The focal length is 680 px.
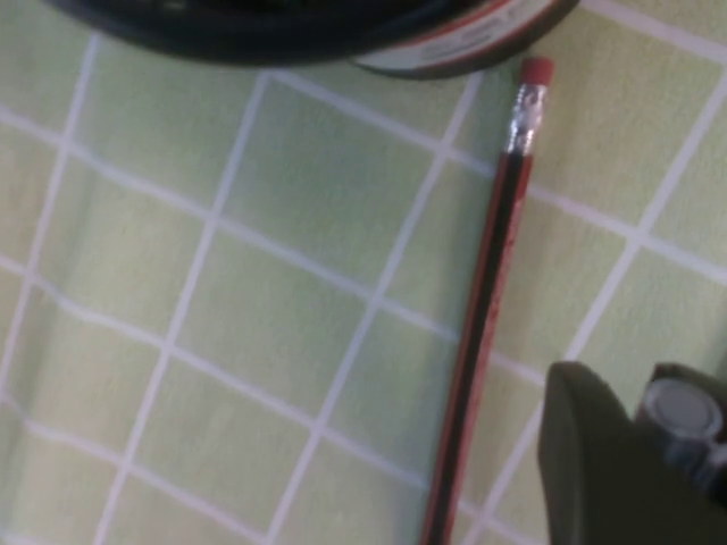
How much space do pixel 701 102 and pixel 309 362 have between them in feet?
0.36

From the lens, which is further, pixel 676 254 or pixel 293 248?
pixel 293 248

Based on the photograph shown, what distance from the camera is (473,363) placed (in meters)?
0.17

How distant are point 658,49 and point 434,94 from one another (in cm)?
4.8

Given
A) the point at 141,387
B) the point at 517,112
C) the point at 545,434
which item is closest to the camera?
the point at 545,434

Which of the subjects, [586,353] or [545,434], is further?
[586,353]

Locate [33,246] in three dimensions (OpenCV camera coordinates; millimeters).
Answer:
(-92, -10, 199)

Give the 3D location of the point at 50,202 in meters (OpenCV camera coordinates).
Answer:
(-0.085, -0.022, 0.194)

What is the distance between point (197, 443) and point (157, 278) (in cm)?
4.9

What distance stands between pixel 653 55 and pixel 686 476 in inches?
4.29

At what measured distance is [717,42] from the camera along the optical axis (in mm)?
144

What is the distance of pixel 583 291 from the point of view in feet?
0.53

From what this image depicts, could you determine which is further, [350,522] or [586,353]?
[350,522]

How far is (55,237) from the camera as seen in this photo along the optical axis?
196 millimetres

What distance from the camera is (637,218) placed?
155 millimetres

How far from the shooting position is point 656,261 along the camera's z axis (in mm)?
155

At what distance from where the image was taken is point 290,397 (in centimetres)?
18.7

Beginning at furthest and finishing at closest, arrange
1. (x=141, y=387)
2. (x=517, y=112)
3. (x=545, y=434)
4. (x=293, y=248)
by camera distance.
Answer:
(x=141, y=387), (x=293, y=248), (x=517, y=112), (x=545, y=434)

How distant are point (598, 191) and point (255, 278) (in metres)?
0.09

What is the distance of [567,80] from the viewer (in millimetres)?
153

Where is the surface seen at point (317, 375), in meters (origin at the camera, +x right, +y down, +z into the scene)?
(-0.010, 0.025, 0.183)

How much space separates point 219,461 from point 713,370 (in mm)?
130

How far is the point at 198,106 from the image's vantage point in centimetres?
17.7
